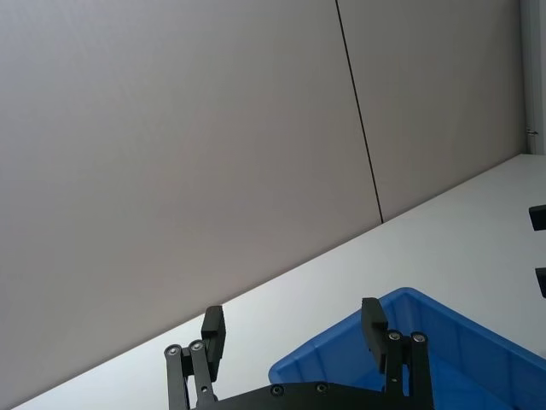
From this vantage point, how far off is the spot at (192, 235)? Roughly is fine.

The spot at (192, 235) is at a depth of 54 cm.

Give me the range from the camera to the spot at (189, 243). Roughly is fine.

In camera coordinates, the spot at (189, 243) has a depth of 54 cm.

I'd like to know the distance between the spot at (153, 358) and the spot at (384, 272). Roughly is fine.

In the real scene, the spot at (153, 358) and the spot at (384, 272) are separated by 37 cm, point to point.

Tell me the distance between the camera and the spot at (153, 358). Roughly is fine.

The camera is separated from the spot at (153, 358) by 49 cm.

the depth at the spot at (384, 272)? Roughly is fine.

The depth of the spot at (384, 272) is 53 cm.

